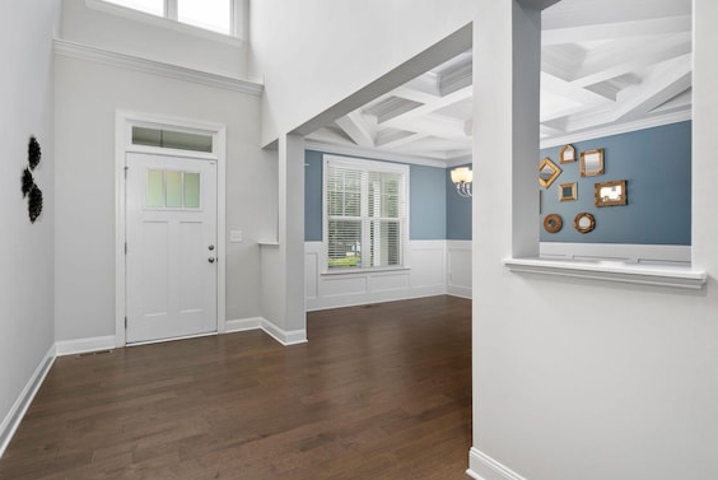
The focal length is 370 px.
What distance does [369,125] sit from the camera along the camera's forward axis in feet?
17.3

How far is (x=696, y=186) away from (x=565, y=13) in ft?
5.51

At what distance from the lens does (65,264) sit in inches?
140

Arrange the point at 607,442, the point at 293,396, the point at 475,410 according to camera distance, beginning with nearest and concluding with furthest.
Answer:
the point at 607,442 → the point at 475,410 → the point at 293,396

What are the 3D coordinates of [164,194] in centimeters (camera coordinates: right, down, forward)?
(-210, -50, 402)

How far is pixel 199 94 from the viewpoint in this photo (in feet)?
13.7

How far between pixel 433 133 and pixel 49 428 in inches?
184

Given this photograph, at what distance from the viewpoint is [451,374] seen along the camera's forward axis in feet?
10.0

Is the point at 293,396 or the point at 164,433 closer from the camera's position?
the point at 164,433

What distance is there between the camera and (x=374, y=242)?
6.22 m

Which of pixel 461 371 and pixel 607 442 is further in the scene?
pixel 461 371

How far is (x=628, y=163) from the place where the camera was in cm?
452

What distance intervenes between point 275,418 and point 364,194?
4.18 metres

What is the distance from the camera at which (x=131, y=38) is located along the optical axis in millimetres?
4107

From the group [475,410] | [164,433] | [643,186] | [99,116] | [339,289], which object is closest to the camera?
[475,410]

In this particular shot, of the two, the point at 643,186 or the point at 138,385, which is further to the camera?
the point at 643,186

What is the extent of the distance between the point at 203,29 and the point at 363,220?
11.1ft

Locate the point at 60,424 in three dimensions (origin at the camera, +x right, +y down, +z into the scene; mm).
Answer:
(-1810, 1118, 2289)

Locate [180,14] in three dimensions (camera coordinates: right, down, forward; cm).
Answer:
(-217, -274, 445)

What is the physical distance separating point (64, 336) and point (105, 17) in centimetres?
337

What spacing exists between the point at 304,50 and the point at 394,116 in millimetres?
1427

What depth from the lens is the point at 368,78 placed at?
2.59m

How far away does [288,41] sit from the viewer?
3.84 meters
